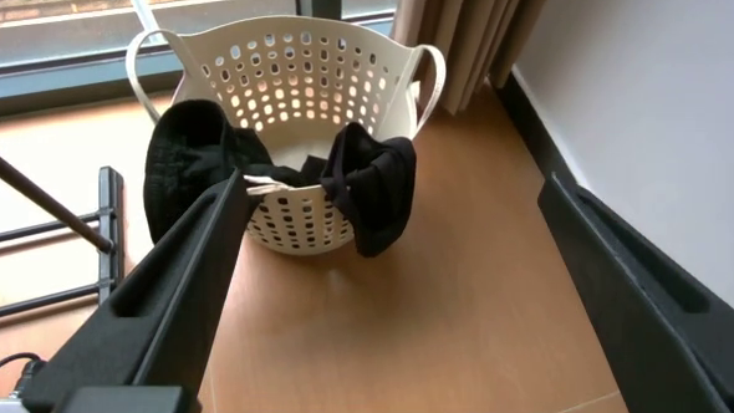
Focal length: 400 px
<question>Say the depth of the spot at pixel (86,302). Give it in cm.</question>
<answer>76.1 cm</answer>
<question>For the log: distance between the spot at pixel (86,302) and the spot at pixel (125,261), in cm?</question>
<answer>9.9 cm</answer>
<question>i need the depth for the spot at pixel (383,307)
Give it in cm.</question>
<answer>78.6 cm</answer>
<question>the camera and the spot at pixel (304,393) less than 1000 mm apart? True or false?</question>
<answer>True</answer>
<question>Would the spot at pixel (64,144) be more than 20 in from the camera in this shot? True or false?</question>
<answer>True</answer>
